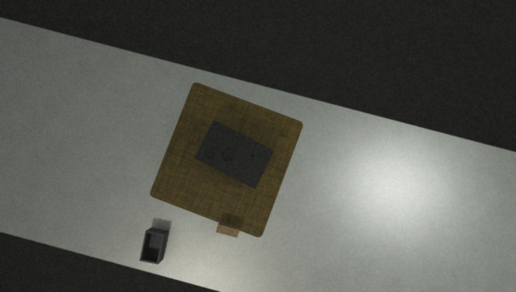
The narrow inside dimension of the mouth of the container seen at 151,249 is 0.038 m.
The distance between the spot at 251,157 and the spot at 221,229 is 0.186 m.
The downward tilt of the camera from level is 87°.
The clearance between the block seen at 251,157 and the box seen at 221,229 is 0.105 m.
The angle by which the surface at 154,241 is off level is 0°.
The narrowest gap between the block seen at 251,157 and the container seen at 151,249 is 0.194 m.
